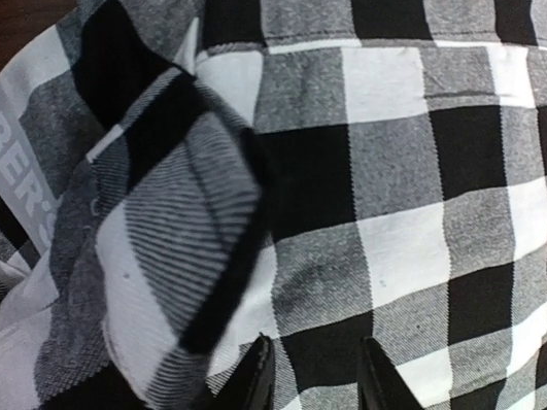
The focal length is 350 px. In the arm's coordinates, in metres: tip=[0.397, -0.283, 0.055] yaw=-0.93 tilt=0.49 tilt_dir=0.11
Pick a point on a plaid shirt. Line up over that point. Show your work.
Plaid shirt: at (425, 70)
Going straight down, the gripper lands at: (293, 311)
Gap right in the picture: about 0.059 m
Gap up in the picture: about 0.098 m
Picture right, in the arm's axes = (cos(yaw), sin(yaw)) = (cos(-0.93), sin(-0.93)) = (0.598, -0.802)
Picture up, in the arm's axes = (-sin(yaw), cos(yaw)) = (0.802, 0.598)
Move = gap right * picture right + gap up * picture up = 0.059 * (0.598, -0.802) + 0.098 * (0.802, 0.598) = (0.114, 0.011) m
Target = tip + move = (0.397, -0.283) + (0.114, 0.011) = (0.511, -0.272) m
Distance to move = sqrt(0.114^2 + 0.011^2) = 0.115 m
Lined up before moving (within 0.02 m)? 0.115 >= 0.02, so no
